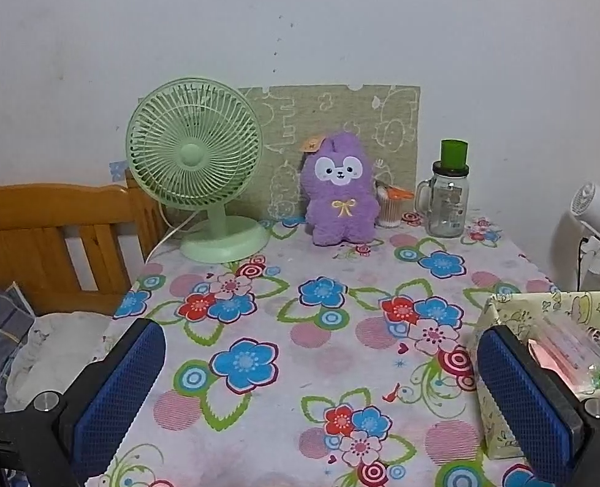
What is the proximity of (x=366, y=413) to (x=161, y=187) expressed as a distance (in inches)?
17.13

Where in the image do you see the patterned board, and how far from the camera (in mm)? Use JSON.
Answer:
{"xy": [346, 117], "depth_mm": 737}

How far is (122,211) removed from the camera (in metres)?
0.770

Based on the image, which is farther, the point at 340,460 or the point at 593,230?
the point at 593,230

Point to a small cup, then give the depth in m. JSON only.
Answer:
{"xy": [392, 209], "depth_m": 0.743}

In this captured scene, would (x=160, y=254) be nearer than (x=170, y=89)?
No

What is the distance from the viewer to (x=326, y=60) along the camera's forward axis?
682 mm

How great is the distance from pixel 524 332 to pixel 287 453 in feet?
0.933

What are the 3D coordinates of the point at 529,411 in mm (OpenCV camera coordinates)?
(56, 43, 75)

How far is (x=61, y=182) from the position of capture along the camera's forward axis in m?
0.768

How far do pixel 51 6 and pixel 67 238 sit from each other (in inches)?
22.22

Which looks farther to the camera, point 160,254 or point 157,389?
point 160,254

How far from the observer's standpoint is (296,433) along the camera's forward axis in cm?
34.9

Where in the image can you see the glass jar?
(448,194)

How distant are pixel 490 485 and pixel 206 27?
2.737 ft

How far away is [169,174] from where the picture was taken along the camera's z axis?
544mm

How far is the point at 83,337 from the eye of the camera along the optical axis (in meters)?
0.592

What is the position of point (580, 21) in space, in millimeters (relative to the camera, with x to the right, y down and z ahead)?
(688, -533, 612)

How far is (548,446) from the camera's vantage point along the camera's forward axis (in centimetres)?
6.3

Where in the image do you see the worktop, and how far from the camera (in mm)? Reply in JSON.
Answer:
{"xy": [291, 362], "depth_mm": 442}

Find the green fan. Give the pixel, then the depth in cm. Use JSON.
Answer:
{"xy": [196, 166], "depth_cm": 53.9}

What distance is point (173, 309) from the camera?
54.4cm
